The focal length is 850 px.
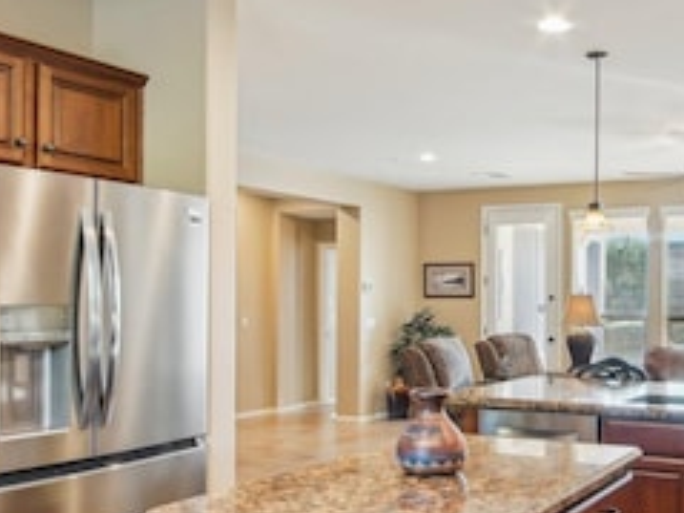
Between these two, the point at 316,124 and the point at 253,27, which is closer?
the point at 253,27

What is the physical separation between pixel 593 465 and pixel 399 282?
8.04 m

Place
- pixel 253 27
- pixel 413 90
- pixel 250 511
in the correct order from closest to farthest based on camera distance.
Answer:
pixel 250 511
pixel 253 27
pixel 413 90

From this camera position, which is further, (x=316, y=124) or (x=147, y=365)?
(x=316, y=124)

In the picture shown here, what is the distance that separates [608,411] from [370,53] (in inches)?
93.0

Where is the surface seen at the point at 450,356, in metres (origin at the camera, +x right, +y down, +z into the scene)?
(1.12, 1.01, 8.41)

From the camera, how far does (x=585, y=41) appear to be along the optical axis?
4261mm

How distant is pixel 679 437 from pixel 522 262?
669cm

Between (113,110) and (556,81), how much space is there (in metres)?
2.64

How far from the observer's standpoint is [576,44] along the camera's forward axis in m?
4.31

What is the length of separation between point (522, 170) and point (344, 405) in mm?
3280

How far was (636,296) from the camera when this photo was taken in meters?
8.99

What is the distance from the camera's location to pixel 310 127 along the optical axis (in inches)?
267

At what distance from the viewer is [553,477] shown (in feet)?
6.72

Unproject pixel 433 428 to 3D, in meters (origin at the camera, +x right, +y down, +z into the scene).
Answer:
(0.24, 0.43, 2.09)

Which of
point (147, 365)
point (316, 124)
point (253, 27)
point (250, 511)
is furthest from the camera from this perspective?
point (316, 124)

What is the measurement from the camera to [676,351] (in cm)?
746

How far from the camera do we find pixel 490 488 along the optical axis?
1.95 m

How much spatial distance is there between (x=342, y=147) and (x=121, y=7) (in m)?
3.79

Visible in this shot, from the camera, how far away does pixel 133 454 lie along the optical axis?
3.17 meters

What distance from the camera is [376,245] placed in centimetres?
980

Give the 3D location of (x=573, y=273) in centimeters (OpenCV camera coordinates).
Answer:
(266, 20, 935)
